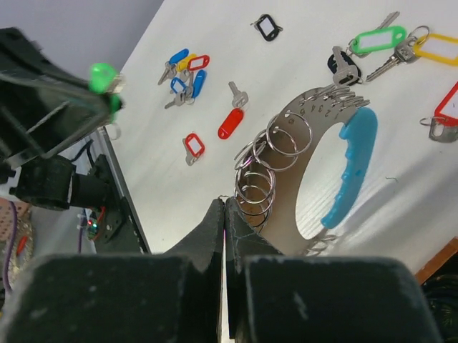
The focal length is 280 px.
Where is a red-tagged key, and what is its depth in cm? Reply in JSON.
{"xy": [234, 118], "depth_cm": 38.0}
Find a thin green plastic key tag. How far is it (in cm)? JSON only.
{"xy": [383, 38], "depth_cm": 27.6}
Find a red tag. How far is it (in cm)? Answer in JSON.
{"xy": [193, 142], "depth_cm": 42.3}
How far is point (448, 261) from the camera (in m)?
0.174
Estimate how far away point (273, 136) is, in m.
0.144
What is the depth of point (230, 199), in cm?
14.2
